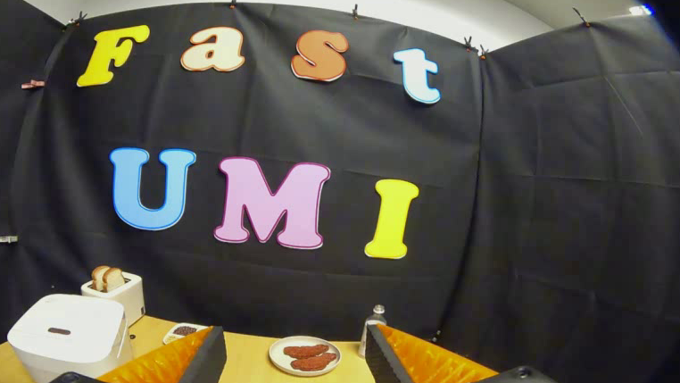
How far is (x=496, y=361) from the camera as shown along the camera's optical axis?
29.51 inches

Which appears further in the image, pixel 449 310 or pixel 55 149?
pixel 449 310

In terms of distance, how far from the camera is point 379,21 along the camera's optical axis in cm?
103.2

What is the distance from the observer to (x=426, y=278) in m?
1.028

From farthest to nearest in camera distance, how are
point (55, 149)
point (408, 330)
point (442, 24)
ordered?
1. point (442, 24)
2. point (408, 330)
3. point (55, 149)

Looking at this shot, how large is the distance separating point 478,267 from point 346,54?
3.428ft

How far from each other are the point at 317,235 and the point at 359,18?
101.5cm

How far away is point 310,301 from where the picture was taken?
921mm

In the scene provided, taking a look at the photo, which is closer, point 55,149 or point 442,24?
point 55,149

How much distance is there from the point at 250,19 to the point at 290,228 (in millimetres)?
911

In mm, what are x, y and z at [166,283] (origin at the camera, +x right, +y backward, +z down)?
(-591, -811, 363)

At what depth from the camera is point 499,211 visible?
0.969 metres

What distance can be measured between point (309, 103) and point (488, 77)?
828mm

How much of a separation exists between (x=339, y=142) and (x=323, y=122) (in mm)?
93

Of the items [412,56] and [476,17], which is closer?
[412,56]

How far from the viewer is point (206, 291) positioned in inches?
33.20

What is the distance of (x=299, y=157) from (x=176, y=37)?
73.0 cm

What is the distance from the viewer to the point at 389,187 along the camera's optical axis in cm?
99.2

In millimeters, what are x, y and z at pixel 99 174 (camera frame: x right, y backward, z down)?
(-804, -715, -78)

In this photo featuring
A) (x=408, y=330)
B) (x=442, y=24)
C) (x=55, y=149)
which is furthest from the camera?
(x=442, y=24)

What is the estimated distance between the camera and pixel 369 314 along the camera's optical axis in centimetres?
97.1

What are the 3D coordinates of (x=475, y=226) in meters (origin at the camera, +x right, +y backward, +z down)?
(0.556, -1.069, 0.151)

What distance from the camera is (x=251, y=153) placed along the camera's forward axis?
2.899ft
